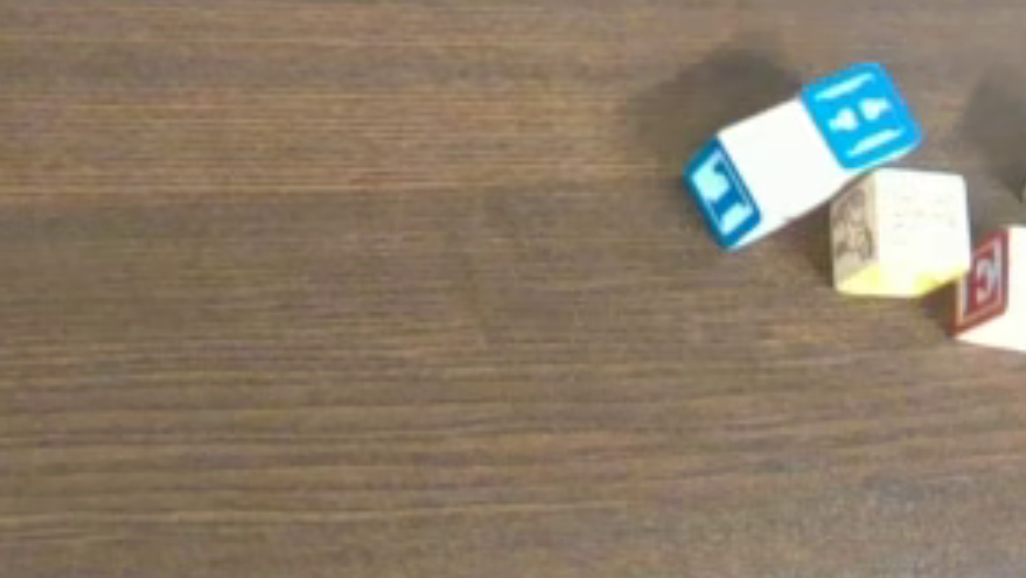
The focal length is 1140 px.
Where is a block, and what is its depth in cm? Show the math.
Location: (779, 162)
Edge pixels: (701, 206), (897, 97)
Apparent size = √((897 − 701)² + (206 − 97)²) = 224 px
Real size ≈ 6.9 cm
Depth = focal length × real size ÷ apparent size = 1140 × 6.9 ÷ 224 = 35.1 cm
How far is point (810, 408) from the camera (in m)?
0.364
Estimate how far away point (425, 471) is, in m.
0.344
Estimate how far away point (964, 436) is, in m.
0.368
